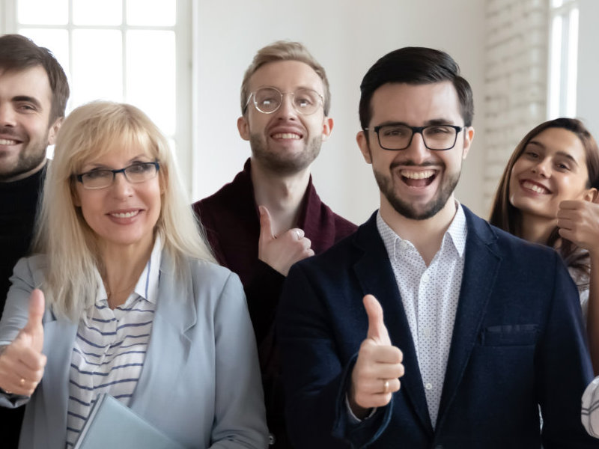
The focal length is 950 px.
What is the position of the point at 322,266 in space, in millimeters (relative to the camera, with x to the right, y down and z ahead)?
(43, 79, 1805)

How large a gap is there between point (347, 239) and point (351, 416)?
0.39 meters

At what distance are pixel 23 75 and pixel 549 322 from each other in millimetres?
1471

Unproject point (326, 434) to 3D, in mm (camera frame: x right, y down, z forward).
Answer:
(46, 358, 1621)

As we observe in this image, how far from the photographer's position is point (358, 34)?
5.55 m

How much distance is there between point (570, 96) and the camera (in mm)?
4875

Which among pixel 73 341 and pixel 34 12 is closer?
pixel 73 341

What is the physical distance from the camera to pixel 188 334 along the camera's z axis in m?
1.92

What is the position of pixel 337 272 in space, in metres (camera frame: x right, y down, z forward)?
(0.07, 0.09, 1.78)

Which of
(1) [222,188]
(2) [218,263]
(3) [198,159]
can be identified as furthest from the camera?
(3) [198,159]

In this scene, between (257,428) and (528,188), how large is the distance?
0.97 meters

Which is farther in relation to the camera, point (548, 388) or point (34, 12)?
point (34, 12)

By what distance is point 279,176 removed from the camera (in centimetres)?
256

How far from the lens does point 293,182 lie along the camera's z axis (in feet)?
8.47

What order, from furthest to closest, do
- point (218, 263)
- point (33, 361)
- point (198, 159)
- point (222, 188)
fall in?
point (198, 159)
point (222, 188)
point (218, 263)
point (33, 361)

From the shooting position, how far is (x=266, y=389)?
2.18 m

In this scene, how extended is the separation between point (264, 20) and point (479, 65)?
1.31 metres

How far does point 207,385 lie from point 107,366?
205 mm

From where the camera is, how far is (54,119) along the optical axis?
255cm

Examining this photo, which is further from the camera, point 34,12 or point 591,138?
point 34,12

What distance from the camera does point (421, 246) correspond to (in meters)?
1.81

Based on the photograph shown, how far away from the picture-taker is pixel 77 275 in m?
1.94

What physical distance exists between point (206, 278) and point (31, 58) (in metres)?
0.87
